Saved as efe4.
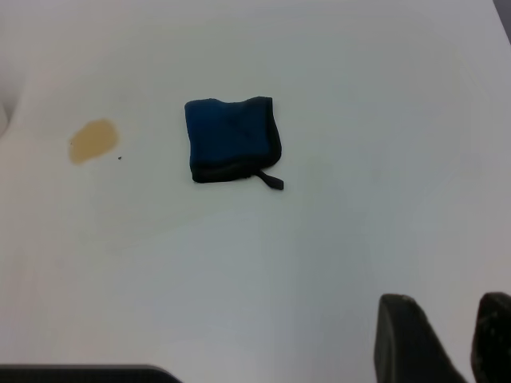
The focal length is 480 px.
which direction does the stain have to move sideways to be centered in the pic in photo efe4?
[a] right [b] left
[a] right
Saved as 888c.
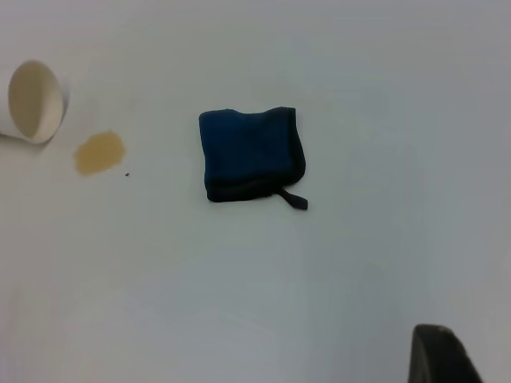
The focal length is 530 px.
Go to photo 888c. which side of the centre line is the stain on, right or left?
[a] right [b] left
[b] left
